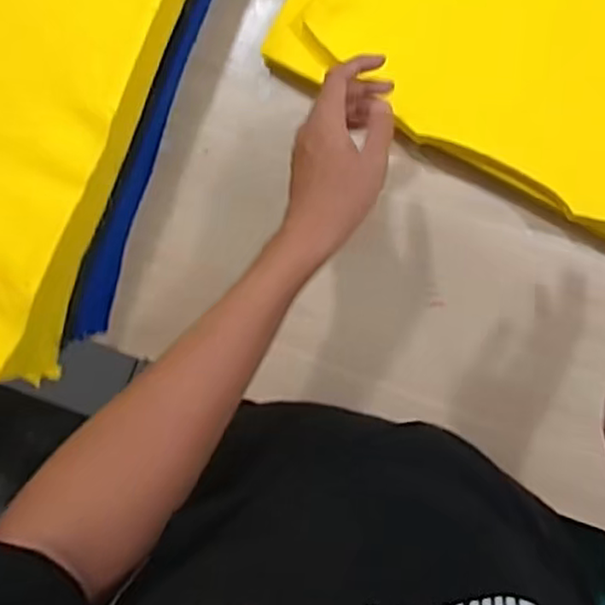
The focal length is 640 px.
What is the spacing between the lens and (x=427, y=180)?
645 mm

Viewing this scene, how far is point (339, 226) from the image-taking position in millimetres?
478

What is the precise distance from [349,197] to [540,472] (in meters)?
0.363

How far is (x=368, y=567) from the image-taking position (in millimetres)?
381

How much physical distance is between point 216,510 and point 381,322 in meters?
0.282

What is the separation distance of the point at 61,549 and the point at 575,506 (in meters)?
0.463

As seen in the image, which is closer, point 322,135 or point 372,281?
point 322,135

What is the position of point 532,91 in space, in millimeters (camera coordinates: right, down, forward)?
(237, -215, 607)

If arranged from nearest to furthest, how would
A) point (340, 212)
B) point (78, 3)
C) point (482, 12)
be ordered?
1. point (340, 212)
2. point (78, 3)
3. point (482, 12)

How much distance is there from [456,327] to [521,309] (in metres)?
0.069

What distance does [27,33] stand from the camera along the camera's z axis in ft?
1.764

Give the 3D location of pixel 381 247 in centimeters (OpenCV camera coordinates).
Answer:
(8.3, -6.0, 66.2)

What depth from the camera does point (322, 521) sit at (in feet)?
1.394

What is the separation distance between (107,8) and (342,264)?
0.322 meters

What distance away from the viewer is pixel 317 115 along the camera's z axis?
19.16 inches

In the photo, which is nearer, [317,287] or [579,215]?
[579,215]

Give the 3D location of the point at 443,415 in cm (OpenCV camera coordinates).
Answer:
(14.4, 10.8, 66.6)

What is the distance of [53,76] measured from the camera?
54.3 centimetres

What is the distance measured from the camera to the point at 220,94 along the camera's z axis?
2.150 feet

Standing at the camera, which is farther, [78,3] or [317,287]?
[317,287]

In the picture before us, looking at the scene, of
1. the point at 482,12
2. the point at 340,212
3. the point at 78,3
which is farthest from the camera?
the point at 482,12

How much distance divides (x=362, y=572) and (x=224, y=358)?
153 millimetres

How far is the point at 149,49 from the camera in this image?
0.559 m
